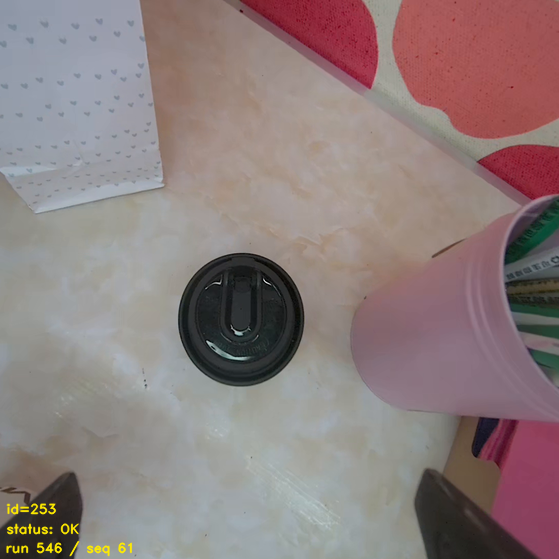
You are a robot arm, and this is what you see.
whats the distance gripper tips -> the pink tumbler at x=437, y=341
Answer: 0.168 metres
